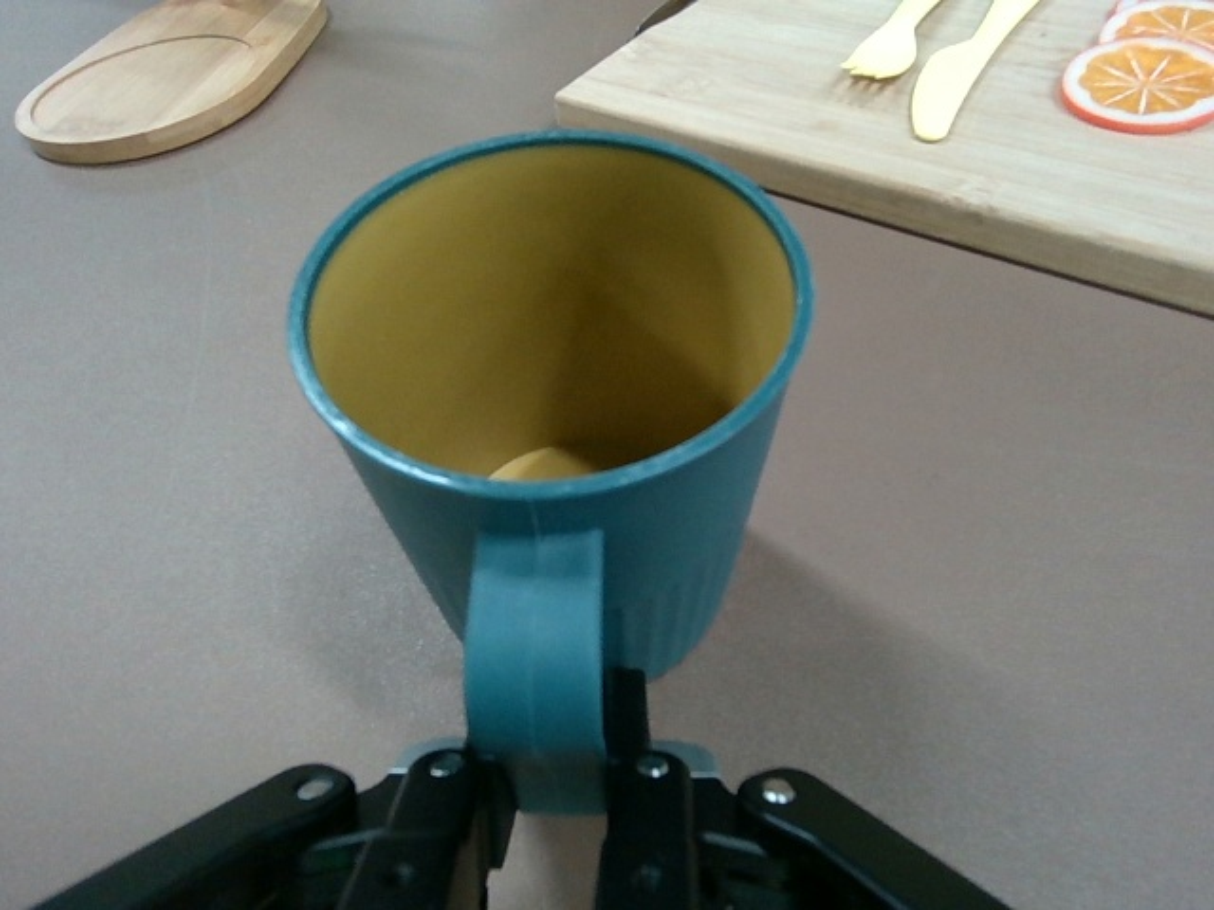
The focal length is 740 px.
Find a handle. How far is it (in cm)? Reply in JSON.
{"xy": [539, 645], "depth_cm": 9.2}
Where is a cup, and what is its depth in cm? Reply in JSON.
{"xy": [570, 512], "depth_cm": 9.5}
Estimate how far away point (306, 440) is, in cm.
23.6
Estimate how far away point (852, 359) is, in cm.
23.5
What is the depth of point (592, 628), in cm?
9.3
